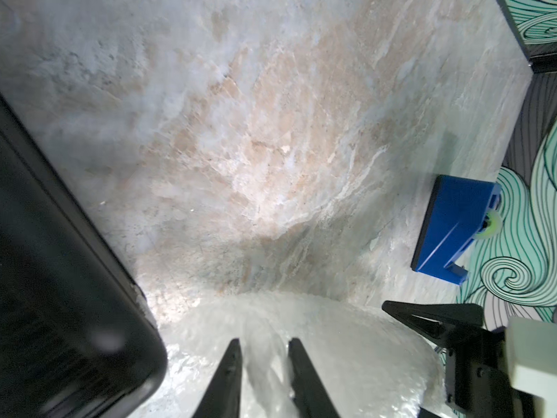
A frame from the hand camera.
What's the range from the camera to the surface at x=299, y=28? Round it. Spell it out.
seventeen centimetres
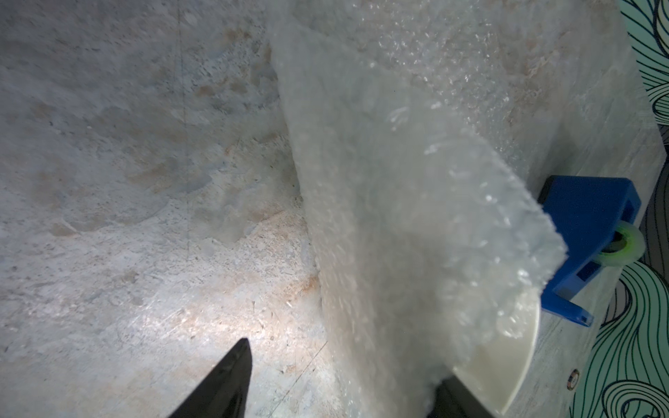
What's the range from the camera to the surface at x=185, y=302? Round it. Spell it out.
fourteen centimetres
